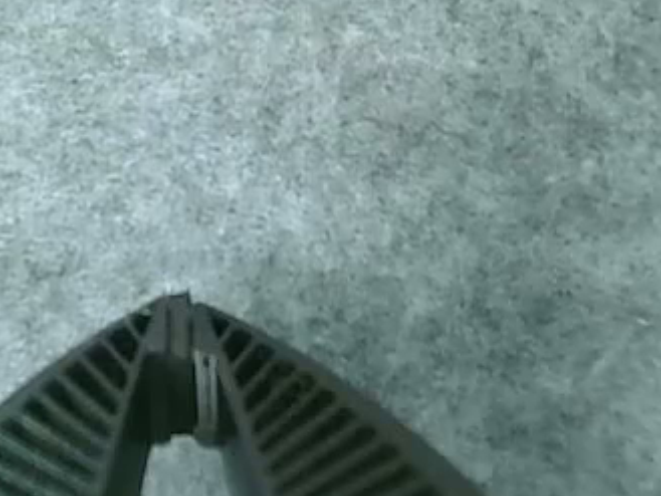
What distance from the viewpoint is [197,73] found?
18.0 centimetres

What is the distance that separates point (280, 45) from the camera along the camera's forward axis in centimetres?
18.4

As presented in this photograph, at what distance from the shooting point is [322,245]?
0.172 m

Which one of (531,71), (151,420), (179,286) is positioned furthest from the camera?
(531,71)

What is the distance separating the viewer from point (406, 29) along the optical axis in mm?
188

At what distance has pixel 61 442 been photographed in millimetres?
95

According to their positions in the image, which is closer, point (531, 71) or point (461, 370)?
point (461, 370)

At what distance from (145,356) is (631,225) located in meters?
0.107

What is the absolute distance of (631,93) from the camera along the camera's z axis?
18.9 cm

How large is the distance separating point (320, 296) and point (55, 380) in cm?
7.1

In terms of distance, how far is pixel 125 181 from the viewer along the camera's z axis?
17.1 centimetres

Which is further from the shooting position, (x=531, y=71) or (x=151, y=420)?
(x=531, y=71)

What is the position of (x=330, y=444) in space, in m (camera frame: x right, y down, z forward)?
(0.000, 0.020, 0.095)

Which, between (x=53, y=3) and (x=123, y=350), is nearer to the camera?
(x=123, y=350)

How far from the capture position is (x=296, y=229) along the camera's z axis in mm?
173

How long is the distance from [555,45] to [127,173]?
0.092 meters

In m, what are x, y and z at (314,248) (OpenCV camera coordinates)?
(-0.003, 0.000, 0.172)

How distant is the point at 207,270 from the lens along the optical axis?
0.168 metres

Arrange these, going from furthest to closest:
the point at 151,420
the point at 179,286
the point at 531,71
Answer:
the point at 531,71 > the point at 179,286 > the point at 151,420

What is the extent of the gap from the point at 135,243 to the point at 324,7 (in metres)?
0.064

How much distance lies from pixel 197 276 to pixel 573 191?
0.075 m

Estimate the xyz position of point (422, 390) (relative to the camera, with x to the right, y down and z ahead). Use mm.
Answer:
(16, 25, 166)

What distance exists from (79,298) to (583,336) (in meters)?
0.092
